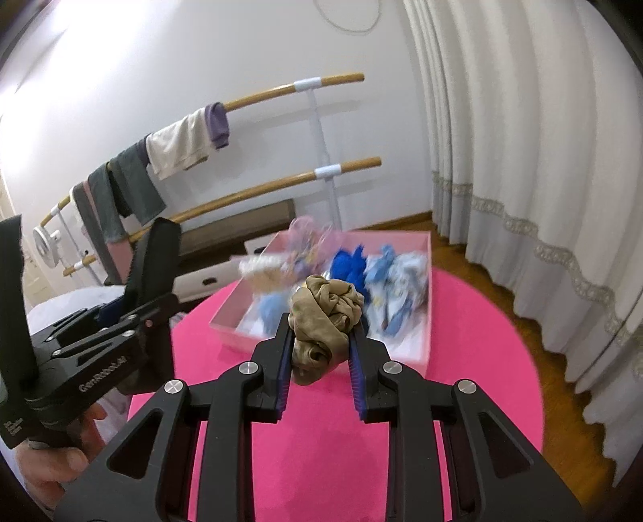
Question: Depth check: which is nearer the camera, the spot at <440, 320> or the spot at <164, 197>?
Answer: spot at <440, 320>

Question: Depth check: which is nearer the camera, the spot at <207, 90> or the spot at <426, 250>?
Answer: spot at <426, 250>

Question: Depth check: which is nearer the camera, the spot at <305, 62> or the spot at <361, 339>?
Answer: spot at <361, 339>

